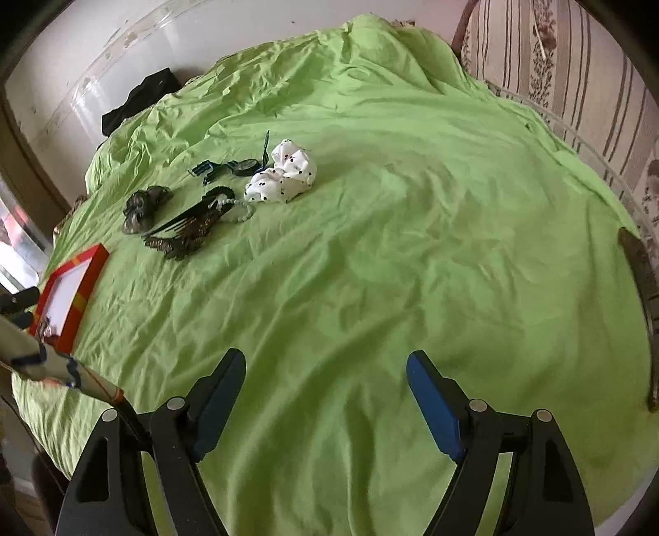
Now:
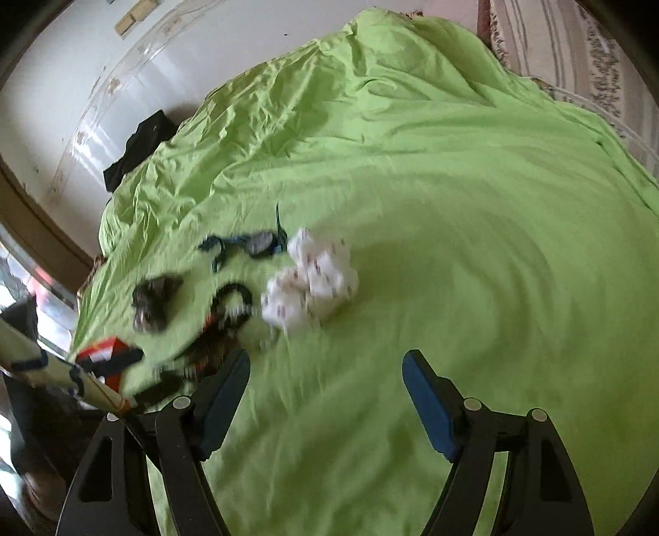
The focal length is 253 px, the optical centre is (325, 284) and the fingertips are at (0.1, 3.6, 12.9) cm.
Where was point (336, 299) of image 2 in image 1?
[300, 183]
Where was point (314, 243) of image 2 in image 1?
[292, 145]
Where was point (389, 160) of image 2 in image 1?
[351, 121]
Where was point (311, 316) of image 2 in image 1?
[282, 194]
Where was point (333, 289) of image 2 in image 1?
[300, 171]
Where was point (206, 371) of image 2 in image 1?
[193, 235]
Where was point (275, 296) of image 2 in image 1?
[257, 180]
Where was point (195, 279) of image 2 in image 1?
[186, 191]
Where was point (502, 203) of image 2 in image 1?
[427, 147]
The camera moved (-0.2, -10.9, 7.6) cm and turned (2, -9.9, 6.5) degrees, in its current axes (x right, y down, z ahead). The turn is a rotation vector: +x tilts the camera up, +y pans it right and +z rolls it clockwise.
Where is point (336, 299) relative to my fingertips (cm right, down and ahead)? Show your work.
Same point in image 1: (300, 183)
Lens distortion: too large to triangulate
Depth ~ 17.7 cm
Right of the camera = (x - centre x) * depth / focal length = (336 - 325) * 17.7 / 253 = 0.8 cm
Down from the camera = (y - centre y) * depth / focal length = (299 - 284) * 17.7 / 253 = 1.0 cm
Offset = (right, down, depth) - fingertips = (0.8, 1.0, 17.7) - (0.1, 3.6, 12.9) = (0.7, -2.6, 4.8) cm
Between the fingers? no
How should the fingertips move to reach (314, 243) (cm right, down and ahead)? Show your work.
Same point in image 1: (292, 145)
Lens distortion: too large to triangulate
Depth ~ 17.5 cm
Right of the camera = (x - centre x) * depth / focal length = (314 - 325) * 17.5 / 253 = -0.8 cm
Down from the camera = (y - centre y) * depth / focal length = (243 - 284) * 17.5 / 253 = -2.8 cm
Offset = (right, down, depth) - fingertips = (-0.8, -2.8, 17.5) - (0.1, 3.6, 12.9) = (-0.9, -6.4, 4.6) cm
Between the fingers? no
